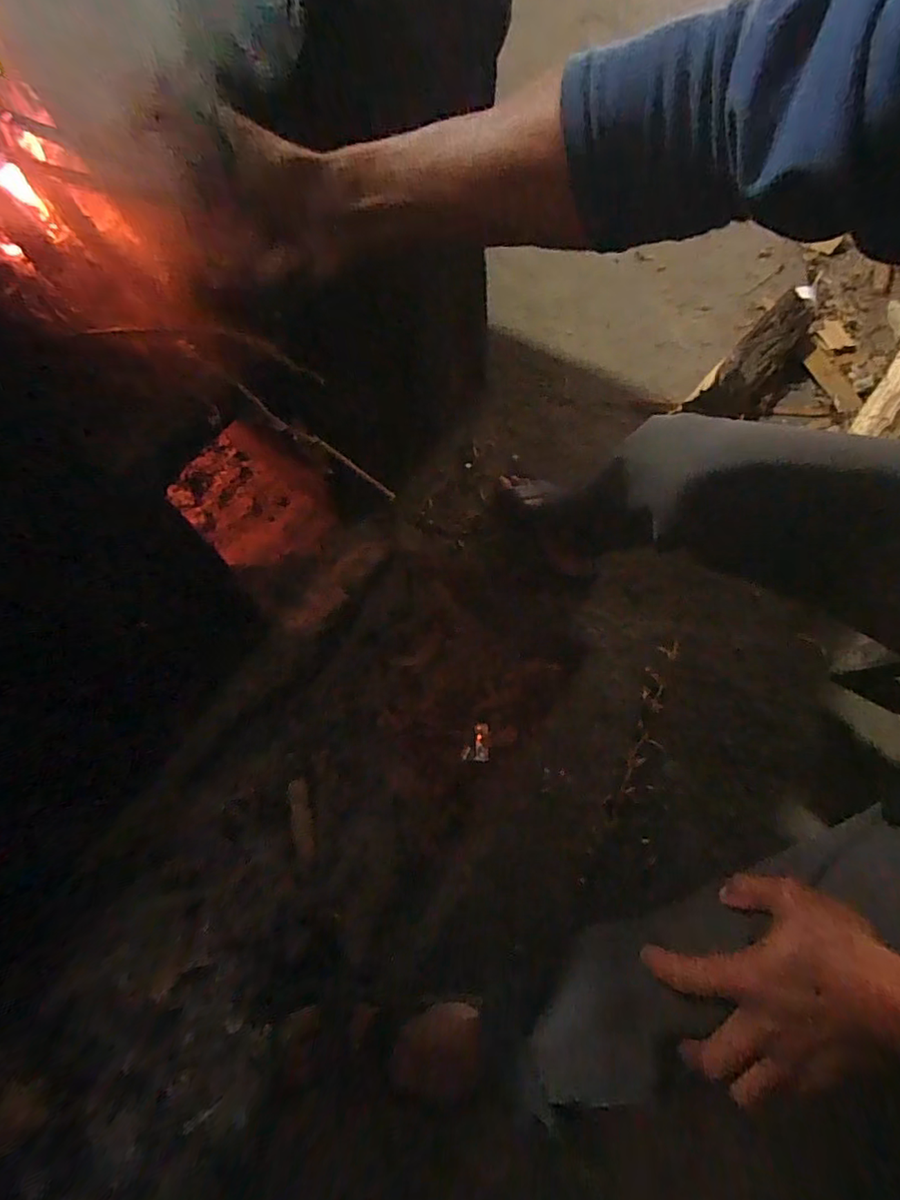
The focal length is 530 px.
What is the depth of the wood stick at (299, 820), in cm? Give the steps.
Endpoints: (297, 778), (306, 864)
Actual size ≈ 14.4 cm
Size in pixels = √((306 - 297)² + (864 - 778)²) = 86 px
Distance from the camera = focal length · actual size / size in pixels = 530 · 14.4 / 86 = 88.7 cm
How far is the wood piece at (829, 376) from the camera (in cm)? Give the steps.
Endpoints: (812, 349), (856, 412)
Actual size ≈ 16.3 cm
Size in pixels = √((856 - 812)² + (412 - 349)²) = 77 px
Distance from the camera = focal length · actual size / size in pixels = 530 · 16.3 / 77 = 112.2 cm
